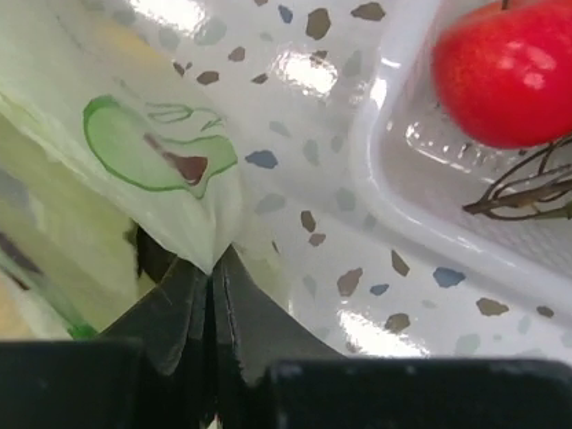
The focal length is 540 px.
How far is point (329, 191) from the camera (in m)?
0.34
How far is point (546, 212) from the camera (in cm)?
27.3
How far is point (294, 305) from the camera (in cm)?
34.3
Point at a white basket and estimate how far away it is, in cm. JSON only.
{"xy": [432, 165], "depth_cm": 32.0}
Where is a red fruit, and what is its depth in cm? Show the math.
Location: (521, 72)
Opposite edges: (506, 7), (548, 141)
Apparent size = √((548 - 506)² + (141 - 7)²) = 140 px
Actual size ≈ 6.5 cm
Depth = focal length × actual size / apparent size = 540 × 6.5 / 140 = 25.1 cm
